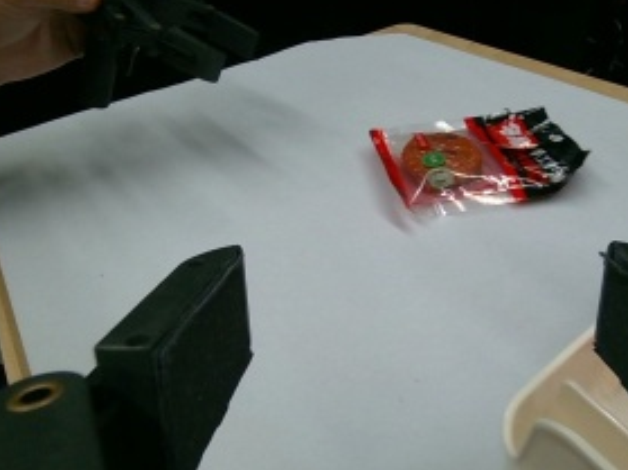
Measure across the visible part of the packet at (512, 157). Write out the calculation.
Physical size ≈ 14.7 cm
Edge pixels: (389, 174), (583, 148)
Size in pixels = sqrt((583 - 389)^2 + (174 - 148)^2) = 196 px
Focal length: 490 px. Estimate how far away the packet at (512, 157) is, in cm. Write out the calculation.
Distance from the camera = focal length * physical size / size in pixels = 490 * 14.7 / 196 = 36.8 cm
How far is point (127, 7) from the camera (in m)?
0.347
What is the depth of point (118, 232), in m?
0.357
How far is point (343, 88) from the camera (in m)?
0.526
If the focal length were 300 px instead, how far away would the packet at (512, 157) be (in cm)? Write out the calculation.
Distance from the camera = focal length * physical size / size in pixels = 300 * 14.7 / 196 = 22.5 cm
